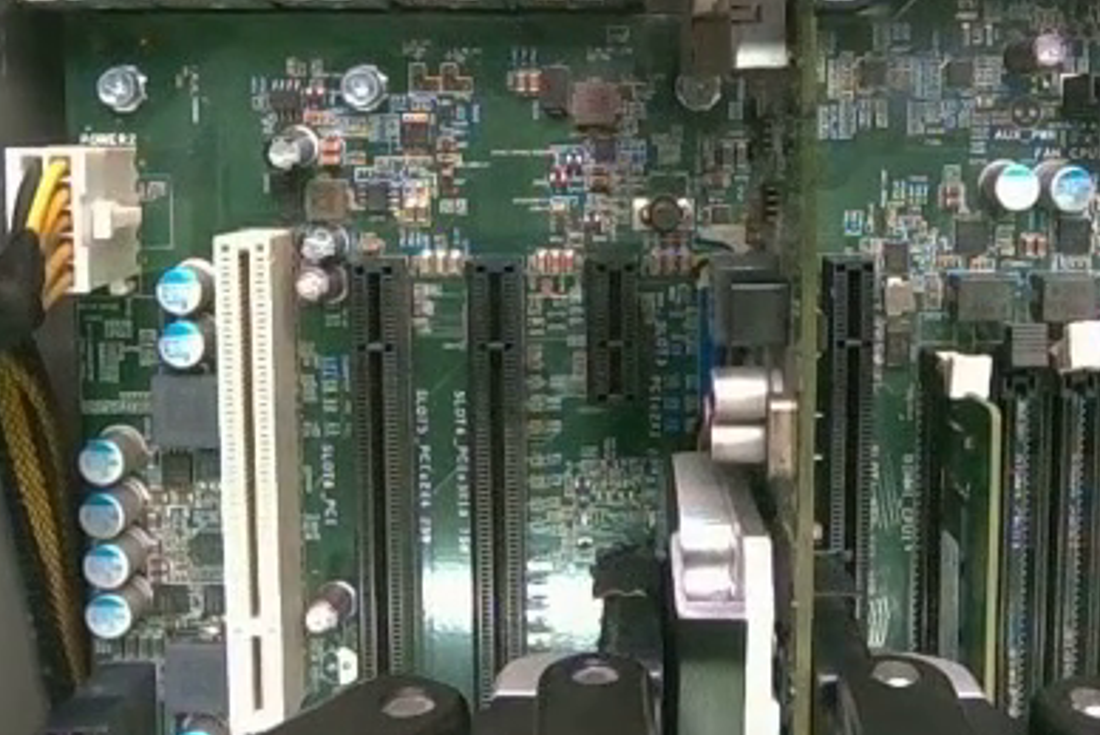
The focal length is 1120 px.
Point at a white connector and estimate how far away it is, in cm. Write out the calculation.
Position in the image: (106, 197)
Edge pixels: (73, 146), (73, 293)
Span in the image = 293 - 146 = 147 px
Real span ≈ 2.3 cm
Distance = focal length × real span / span in the image = 1120 × 2.3 / 147 = 17.5 cm
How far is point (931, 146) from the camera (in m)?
0.20
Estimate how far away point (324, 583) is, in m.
0.20
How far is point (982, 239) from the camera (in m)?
0.20
